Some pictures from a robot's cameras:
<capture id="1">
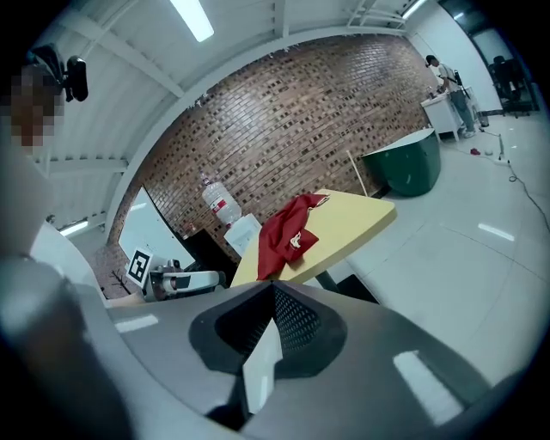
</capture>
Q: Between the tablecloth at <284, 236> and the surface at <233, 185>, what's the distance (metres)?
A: 1.21 metres
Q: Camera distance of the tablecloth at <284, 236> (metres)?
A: 0.49 metres
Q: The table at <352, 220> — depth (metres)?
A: 0.35 metres
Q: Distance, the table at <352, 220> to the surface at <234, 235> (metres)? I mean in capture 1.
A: 1.10 metres
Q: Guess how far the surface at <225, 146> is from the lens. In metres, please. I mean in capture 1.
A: 1.36 metres
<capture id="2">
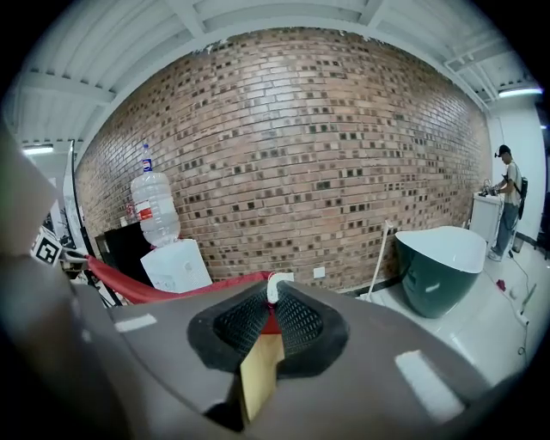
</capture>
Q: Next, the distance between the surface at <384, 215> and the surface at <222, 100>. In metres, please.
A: 1.44 metres
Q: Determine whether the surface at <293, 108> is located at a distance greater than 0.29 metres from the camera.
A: yes
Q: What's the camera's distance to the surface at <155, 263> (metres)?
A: 0.58 metres
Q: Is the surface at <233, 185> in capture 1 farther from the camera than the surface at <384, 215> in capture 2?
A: yes
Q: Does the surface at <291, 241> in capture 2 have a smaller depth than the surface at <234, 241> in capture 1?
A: yes
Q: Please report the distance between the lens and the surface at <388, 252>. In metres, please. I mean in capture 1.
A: 0.85 metres
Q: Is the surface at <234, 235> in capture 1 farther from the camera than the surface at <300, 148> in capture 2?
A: yes
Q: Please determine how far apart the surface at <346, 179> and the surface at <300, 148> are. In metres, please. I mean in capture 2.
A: 0.36 metres
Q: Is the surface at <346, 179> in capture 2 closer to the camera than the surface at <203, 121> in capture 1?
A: yes
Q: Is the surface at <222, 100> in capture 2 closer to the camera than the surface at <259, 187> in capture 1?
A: yes
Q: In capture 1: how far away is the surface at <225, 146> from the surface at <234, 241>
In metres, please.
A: 1.09 metres
